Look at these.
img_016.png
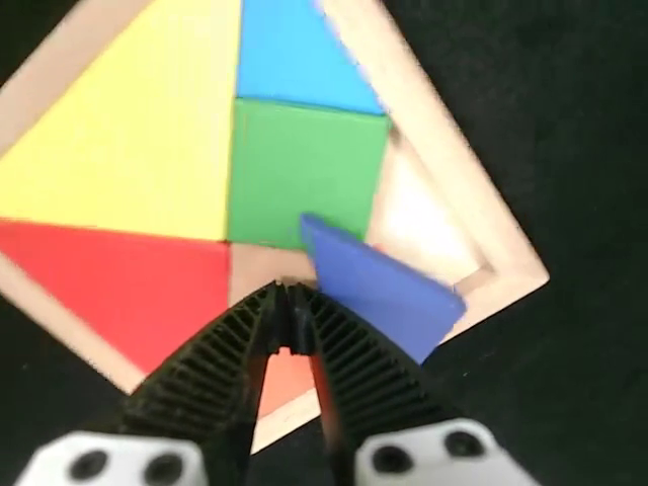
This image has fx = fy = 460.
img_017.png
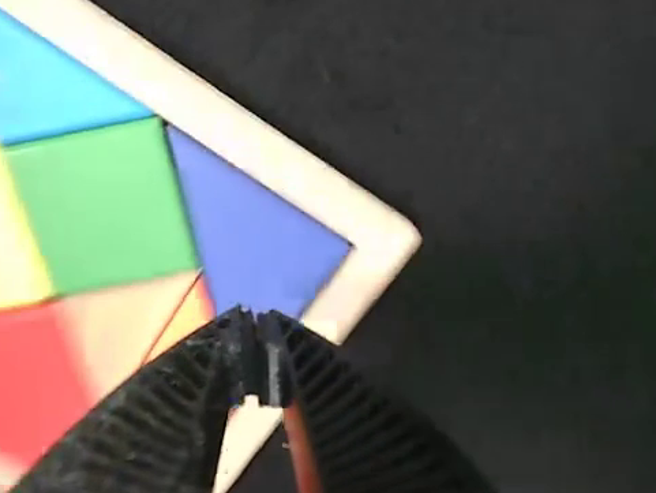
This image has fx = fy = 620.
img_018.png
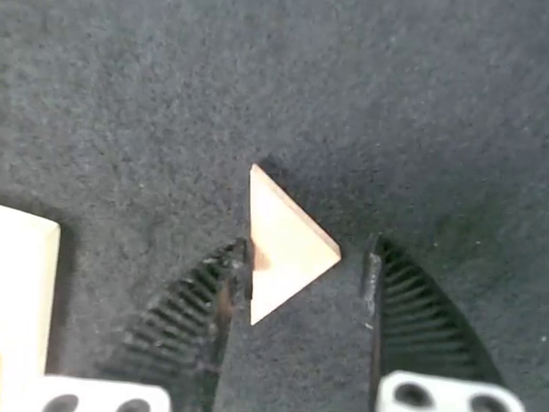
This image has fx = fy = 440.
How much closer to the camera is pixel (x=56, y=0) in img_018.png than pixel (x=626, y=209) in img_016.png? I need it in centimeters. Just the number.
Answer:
2.4
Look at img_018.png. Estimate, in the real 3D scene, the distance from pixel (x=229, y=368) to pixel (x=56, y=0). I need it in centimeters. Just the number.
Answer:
11.7
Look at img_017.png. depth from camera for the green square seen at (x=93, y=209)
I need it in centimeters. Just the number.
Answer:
14.1
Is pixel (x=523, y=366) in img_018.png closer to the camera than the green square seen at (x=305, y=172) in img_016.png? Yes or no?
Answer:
No
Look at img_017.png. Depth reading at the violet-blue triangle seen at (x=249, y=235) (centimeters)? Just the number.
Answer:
14.9
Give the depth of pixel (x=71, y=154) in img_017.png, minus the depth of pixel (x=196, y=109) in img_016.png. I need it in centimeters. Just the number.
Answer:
2.8
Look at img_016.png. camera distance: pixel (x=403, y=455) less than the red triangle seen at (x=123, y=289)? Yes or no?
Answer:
Yes
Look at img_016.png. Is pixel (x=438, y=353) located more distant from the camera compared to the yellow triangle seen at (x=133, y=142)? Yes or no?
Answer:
Yes
